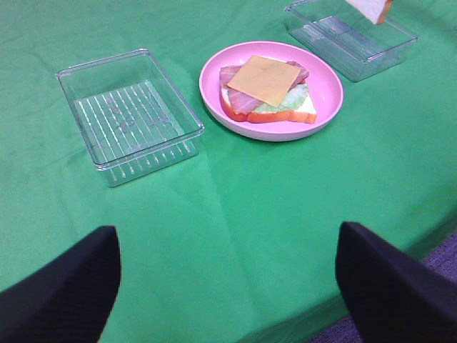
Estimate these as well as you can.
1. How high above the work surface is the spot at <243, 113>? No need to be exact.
Relative to the work surface, the height of the spot at <243, 113> is 2 centimeters.
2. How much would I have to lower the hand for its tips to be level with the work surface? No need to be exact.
The fingertips are 24 centimeters off the work surface.
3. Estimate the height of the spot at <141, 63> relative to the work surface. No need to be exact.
The spot at <141, 63> is 3 centimeters above the work surface.
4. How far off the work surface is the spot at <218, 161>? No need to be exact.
Relative to the work surface, the height of the spot at <218, 161> is 0 centimeters.
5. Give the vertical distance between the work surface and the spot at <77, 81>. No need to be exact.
Measured up from the work surface, the spot at <77, 81> is at 3 centimeters.
